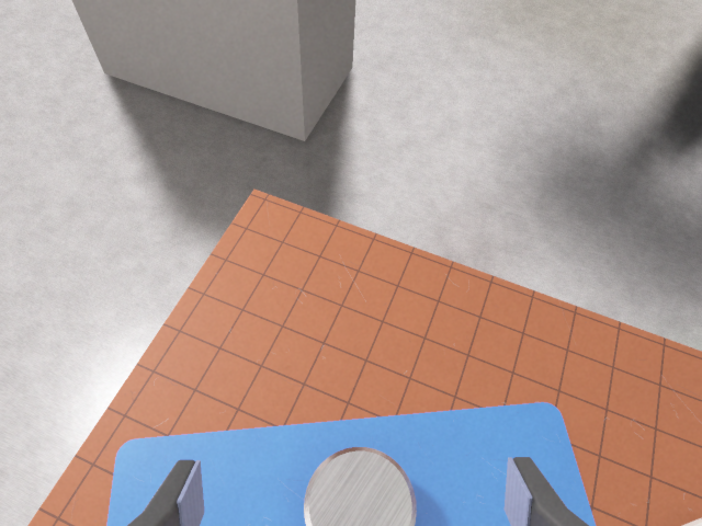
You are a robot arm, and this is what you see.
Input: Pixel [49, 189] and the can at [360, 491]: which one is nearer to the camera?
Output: can at [360, 491]
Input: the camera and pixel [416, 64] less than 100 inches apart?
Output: Yes.
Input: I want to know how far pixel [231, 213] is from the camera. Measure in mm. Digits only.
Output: 1403
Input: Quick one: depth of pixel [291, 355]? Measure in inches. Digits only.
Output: 18.9
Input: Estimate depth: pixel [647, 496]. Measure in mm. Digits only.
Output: 428
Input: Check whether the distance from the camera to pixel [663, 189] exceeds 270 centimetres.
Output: No.
